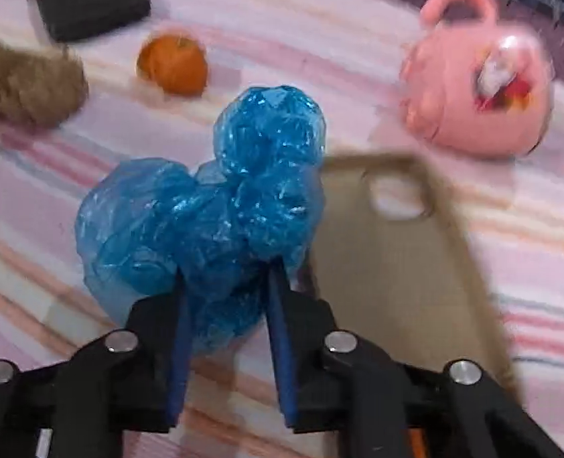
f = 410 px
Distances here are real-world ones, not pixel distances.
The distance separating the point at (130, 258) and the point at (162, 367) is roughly 1.6 in.
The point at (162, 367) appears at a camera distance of 3.0 in.
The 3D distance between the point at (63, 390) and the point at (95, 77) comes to 8.4 in.
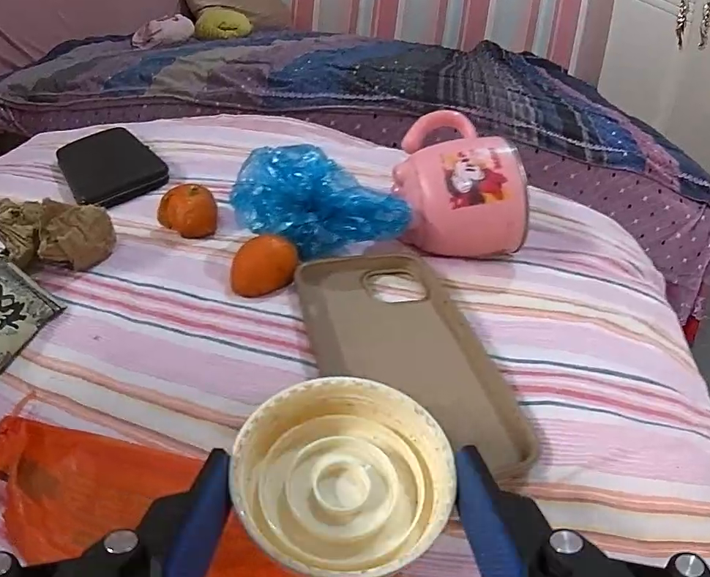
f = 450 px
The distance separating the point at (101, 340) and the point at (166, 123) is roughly 13.0 in.
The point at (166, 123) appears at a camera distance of 17.3 in.
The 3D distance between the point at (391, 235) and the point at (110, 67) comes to 48.2 in.
